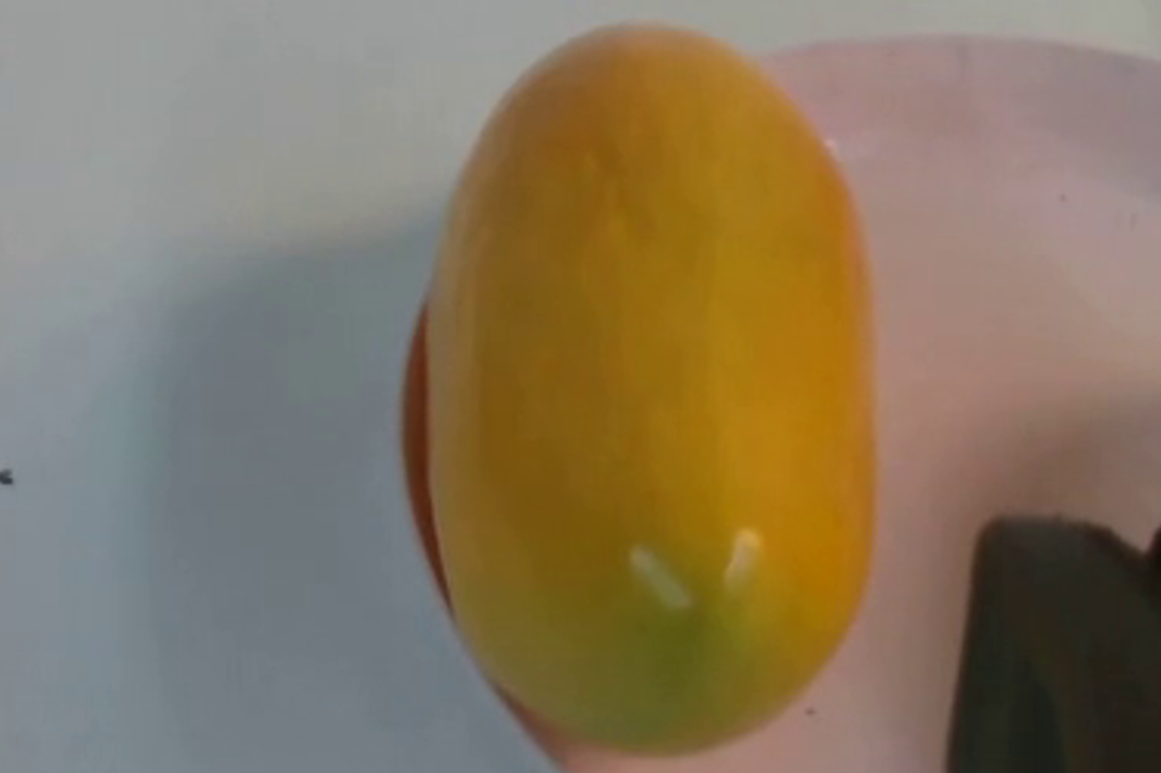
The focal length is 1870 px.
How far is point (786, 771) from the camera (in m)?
0.24
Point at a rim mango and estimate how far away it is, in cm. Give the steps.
Location: (659, 374)
Opposite edges: (429, 400), (869, 384)
Apparent size = sqrt((869 - 429)^2 + (400 - 384)^2) = 440 px
Actual size: about 5.0 cm
Distance from the camera = focal length * actual size / apparent size = 1870 * 5.0 / 440 = 21.2 cm
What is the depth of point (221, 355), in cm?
29.9
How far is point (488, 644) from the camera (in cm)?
20.7
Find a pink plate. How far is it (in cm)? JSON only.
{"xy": [1066, 296], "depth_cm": 30.3}
